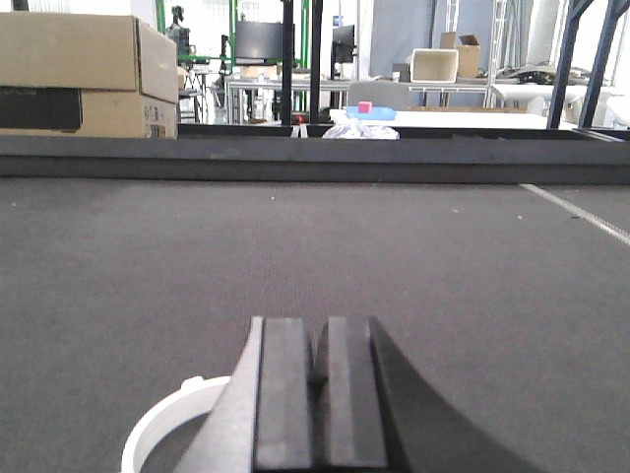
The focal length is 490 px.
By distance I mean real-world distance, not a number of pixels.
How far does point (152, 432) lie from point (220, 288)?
229mm

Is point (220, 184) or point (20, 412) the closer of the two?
point (20, 412)

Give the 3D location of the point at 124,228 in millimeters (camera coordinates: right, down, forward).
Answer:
(-266, 10, 697)

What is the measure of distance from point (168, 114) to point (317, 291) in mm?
745

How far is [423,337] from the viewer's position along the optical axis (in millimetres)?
441

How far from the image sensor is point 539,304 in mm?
502

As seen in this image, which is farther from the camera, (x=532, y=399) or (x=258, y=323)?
(x=532, y=399)

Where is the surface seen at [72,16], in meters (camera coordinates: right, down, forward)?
(-0.443, -0.377, 0.914)

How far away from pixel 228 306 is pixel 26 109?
70.3cm

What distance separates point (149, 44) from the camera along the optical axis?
95.7 centimetres

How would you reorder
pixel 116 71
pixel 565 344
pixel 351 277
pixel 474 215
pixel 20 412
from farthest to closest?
pixel 116 71 → pixel 474 215 → pixel 351 277 → pixel 565 344 → pixel 20 412

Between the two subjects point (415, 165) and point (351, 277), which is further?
point (415, 165)

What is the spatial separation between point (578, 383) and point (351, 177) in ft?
2.116

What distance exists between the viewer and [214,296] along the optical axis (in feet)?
1.679

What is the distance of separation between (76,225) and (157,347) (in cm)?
36.6

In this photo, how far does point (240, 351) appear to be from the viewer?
0.417 m

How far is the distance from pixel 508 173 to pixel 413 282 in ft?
1.782

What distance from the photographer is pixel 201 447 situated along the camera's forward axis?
0.077 meters

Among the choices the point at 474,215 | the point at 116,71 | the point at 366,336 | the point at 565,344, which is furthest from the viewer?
the point at 116,71

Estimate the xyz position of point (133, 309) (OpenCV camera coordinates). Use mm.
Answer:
(-175, 87, 482)

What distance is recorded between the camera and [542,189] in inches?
36.28

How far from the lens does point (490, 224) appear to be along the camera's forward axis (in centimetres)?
74.4

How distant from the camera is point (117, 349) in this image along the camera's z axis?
41.7cm
